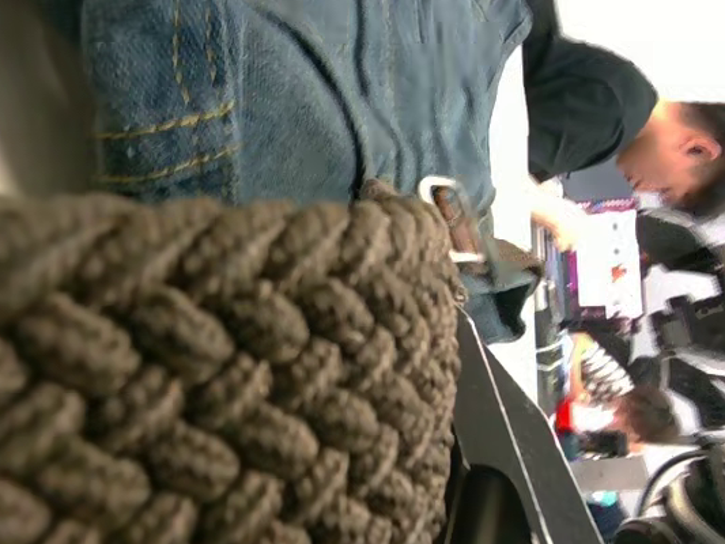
nearest pick (point x=693, y=332, point x=344, y=148): point x=344, y=148
point x=668, y=324 ↔ point x=344, y=148 distance: 0.204 meters
point x=399, y=6 vs point x=441, y=83 nearer camera: point x=399, y=6
